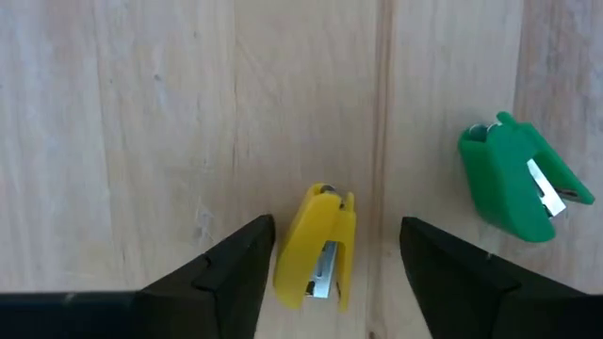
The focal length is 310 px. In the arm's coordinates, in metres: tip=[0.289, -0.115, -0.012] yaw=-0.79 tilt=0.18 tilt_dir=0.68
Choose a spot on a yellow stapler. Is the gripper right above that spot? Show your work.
Yellow stapler: at (318, 247)
Where the gripper would land: (332, 225)
Error right in the picture ≈ -0.006 m
Error up in the picture ≈ -0.001 m
Picture right, in the arm's axes = (cos(yaw), sin(yaw)) = (cos(-0.79), sin(-0.79)) = (0.704, -0.710)
Picture up, in the arm's axes = (-sin(yaw), cos(yaw)) = (0.710, 0.704)
Move = error right * picture right + error up * picture up = -0.006 * (0.704, -0.710) + (-0.001) * (0.710, 0.704) = (-0.005, 0.004) m
Goal = tip + move = (0.289, -0.115) + (-0.005, 0.004) = (0.284, -0.111) m
Distance to move = sqrt((-0.005)^2 + 0.004^2) = 0.006 m
Lined up (within 0.02 m)? 0.006 < 0.02, so yes
